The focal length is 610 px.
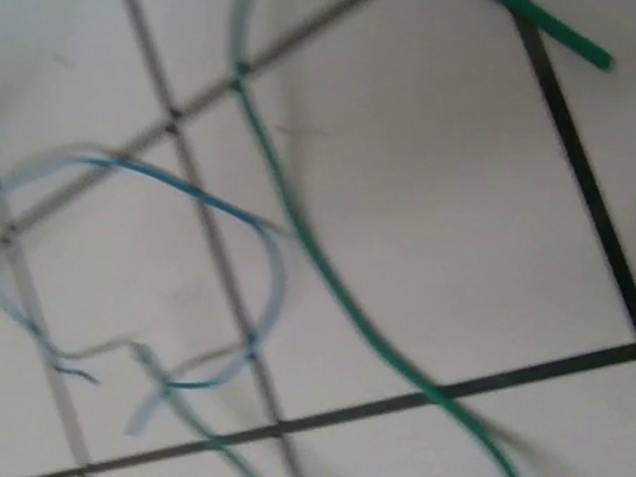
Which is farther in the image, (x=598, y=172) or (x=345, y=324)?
(x=345, y=324)

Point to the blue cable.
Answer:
(272, 250)

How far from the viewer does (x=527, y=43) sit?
0.456ft

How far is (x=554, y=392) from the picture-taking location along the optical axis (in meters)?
0.14

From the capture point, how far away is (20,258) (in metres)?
0.23

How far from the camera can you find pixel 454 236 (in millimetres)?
150

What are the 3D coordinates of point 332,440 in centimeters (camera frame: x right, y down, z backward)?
(0.4, 5.8, -17.0)

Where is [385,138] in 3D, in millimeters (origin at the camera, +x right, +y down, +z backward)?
(16, -25, -156)

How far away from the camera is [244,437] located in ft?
0.61

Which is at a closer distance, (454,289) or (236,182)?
(454,289)

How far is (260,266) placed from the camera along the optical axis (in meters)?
0.18

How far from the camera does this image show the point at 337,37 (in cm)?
16.0

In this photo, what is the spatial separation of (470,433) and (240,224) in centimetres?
8.5

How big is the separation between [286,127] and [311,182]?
1.7cm

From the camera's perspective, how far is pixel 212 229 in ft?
0.61

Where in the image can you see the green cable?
[357, 312]

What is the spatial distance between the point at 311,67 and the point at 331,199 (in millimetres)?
35

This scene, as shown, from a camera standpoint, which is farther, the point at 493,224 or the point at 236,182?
the point at 236,182

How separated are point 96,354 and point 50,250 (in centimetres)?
4.4
